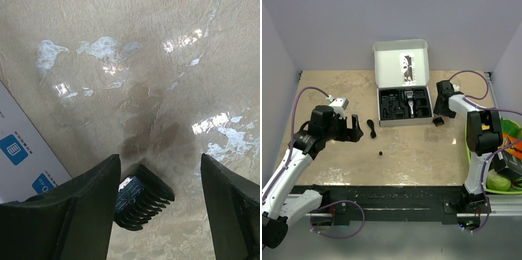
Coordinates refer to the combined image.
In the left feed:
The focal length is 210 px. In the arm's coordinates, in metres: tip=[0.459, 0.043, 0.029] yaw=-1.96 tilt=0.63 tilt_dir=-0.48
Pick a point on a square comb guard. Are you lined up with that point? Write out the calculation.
Square comb guard: at (142, 206)
Where the gripper would land if it went straight down: (159, 152)
Offset right in the image ≈ -0.014 m
Offset up in the image ≈ -0.040 m
Image right, in the arm's axes = (cos(yaw), sin(yaw)) = (cos(-1.96), sin(-1.96)) = (-0.379, -0.925)
Image up, in the arm's axes = (-sin(yaw), cos(yaw)) = (0.925, -0.379)
Move = offset right × image right + offset up × image up = -0.014 × (-0.379, -0.925) + (-0.040) × (0.925, -0.379) = (-0.032, 0.028) m
New position = tip + move = (0.459, 0.043) + (-0.032, 0.028) = (0.427, 0.071) m
Distance to move = √((-0.032)² + 0.028²) = 0.043 m
Lined up (within 0.02 m)? 0.043 ≥ 0.02, so no
